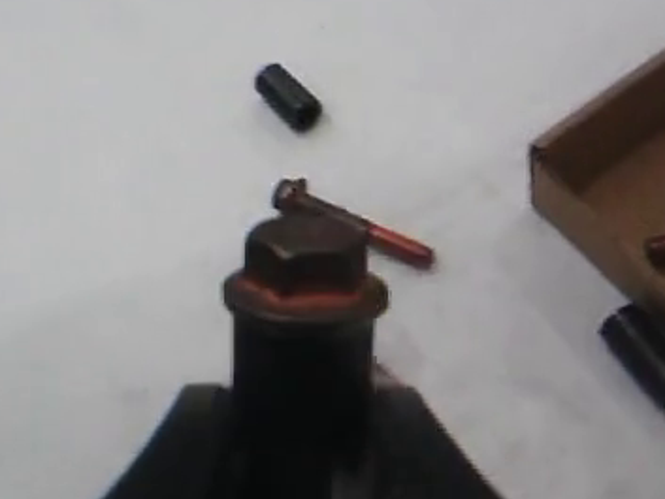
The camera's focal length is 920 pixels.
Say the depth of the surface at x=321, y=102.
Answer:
about 43.5 cm
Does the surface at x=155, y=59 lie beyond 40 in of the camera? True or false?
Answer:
false
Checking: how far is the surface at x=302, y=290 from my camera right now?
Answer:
about 10.9 cm
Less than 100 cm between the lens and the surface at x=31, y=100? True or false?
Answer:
true
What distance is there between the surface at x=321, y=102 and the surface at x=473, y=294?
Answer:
about 12.6 cm
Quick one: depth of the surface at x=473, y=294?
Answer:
about 36.7 cm
